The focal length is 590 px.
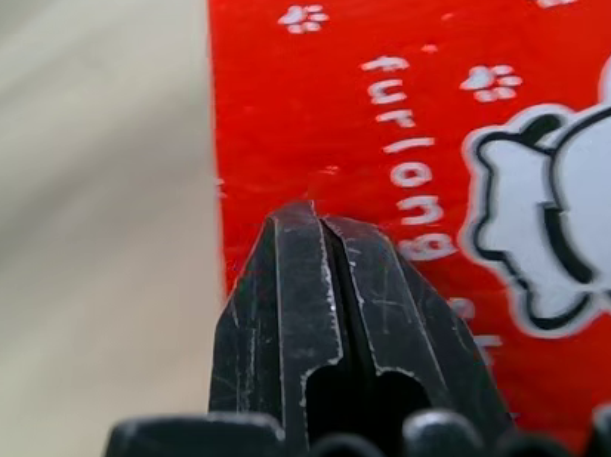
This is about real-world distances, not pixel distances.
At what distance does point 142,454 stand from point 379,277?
3.6cm

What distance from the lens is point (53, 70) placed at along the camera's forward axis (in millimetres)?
286

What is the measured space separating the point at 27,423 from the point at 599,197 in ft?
0.560

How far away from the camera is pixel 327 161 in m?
0.124

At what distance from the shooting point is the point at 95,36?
0.968 ft

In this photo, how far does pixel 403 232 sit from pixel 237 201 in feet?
0.115

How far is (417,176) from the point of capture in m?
0.118

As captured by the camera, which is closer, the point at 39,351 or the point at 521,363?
the point at 521,363

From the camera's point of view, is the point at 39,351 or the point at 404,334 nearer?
the point at 404,334

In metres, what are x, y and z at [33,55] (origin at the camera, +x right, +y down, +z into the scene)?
(-0.143, -0.091, 0.297)

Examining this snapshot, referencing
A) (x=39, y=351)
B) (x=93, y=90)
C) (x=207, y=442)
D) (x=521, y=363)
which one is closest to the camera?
(x=207, y=442)

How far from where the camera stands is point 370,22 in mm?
135

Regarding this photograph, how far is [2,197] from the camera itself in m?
0.240

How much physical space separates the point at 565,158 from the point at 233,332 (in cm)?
7.4

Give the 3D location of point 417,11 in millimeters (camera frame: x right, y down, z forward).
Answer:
(26, -50, 133)

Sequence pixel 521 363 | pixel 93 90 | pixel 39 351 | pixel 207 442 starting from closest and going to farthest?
pixel 207 442, pixel 521 363, pixel 39 351, pixel 93 90

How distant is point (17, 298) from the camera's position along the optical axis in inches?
8.20

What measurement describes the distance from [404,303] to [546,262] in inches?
1.67

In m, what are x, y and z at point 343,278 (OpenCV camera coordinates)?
(0.005, 0.006, 0.075)

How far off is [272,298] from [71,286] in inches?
6.15

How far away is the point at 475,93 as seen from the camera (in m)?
0.123

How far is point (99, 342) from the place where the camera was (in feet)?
0.628

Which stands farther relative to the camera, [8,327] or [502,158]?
[8,327]
